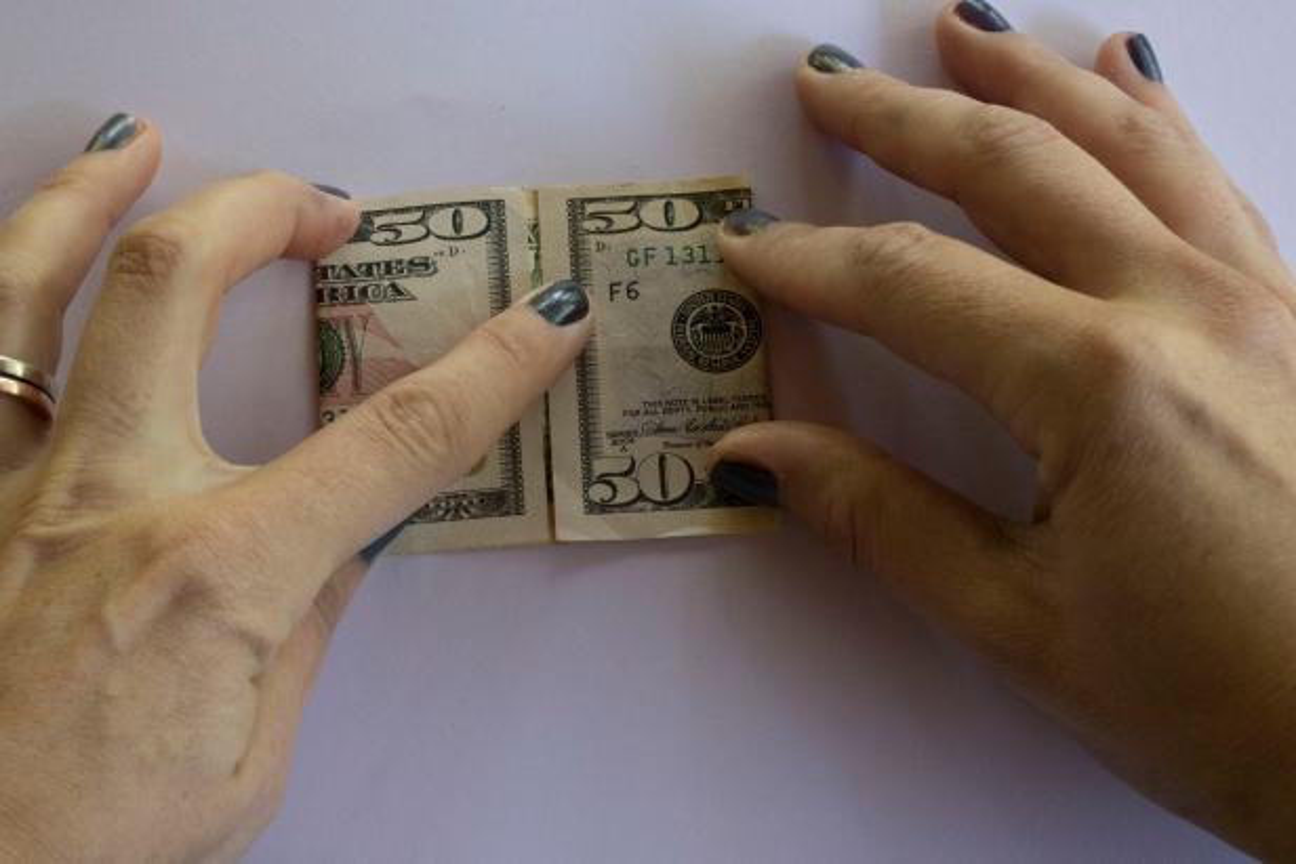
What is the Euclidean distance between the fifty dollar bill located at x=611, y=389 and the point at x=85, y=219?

9.8 centimetres

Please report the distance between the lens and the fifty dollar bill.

25.0 centimetres

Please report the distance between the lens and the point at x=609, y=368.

25.0 centimetres

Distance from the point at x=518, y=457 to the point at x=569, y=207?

4.8 centimetres

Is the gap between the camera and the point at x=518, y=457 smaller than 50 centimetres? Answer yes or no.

yes

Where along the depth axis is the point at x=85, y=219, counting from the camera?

23.9 centimetres

